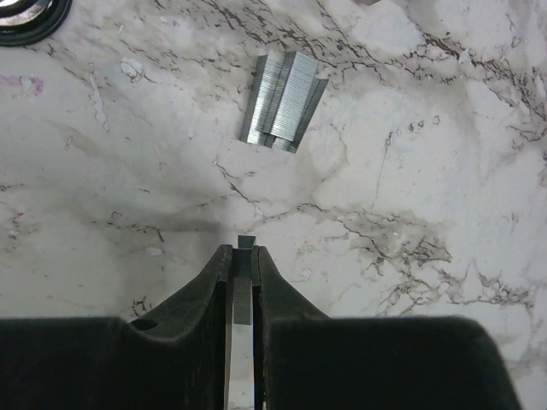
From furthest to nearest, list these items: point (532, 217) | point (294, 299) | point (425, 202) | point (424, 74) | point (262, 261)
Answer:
point (532, 217) → point (425, 202) → point (424, 74) → point (262, 261) → point (294, 299)

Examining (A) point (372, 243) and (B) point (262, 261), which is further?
(A) point (372, 243)

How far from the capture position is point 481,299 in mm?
291

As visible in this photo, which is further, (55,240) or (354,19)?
(354,19)

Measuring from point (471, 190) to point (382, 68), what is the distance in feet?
0.370

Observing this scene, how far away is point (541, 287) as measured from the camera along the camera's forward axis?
0.332 meters

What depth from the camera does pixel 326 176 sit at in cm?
18.9

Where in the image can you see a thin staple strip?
[243, 290]

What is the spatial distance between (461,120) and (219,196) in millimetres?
155

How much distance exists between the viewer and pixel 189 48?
141 millimetres

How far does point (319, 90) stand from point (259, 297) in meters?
0.108

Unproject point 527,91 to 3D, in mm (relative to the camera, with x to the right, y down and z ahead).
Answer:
(164, -73, 244)

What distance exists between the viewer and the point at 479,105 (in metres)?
0.227

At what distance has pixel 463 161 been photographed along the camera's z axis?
0.234 meters

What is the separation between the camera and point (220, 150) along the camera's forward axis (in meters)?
0.159

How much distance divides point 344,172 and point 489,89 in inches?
4.43

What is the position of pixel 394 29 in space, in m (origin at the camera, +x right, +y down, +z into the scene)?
(0.059, -0.086, 0.182)

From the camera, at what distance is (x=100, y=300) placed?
153mm
